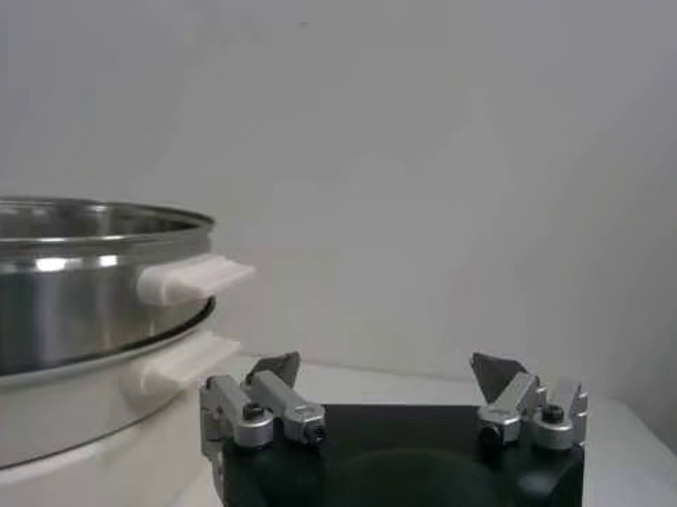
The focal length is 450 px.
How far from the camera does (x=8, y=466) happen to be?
0.26m

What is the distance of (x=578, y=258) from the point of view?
0.57 m

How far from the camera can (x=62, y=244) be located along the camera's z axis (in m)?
0.25

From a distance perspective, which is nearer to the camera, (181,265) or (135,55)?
(181,265)

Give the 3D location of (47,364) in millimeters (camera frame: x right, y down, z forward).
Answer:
(-158, 61, 255)

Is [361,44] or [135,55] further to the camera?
[135,55]

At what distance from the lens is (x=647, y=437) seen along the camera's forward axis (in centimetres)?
51.1

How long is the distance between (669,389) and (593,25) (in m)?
0.49

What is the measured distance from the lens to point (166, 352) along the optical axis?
0.31 meters

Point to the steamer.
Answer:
(32, 298)

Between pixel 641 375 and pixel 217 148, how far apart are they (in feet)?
2.16

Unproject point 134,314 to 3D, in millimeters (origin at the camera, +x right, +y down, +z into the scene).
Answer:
(-125, 38, 285)

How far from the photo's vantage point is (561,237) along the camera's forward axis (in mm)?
570

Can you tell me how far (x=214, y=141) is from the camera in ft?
2.06

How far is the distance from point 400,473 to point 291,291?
51.9cm

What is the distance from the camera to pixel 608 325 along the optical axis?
58.1cm

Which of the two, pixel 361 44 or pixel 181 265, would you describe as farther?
pixel 361 44

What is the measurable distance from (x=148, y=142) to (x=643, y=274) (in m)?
0.69
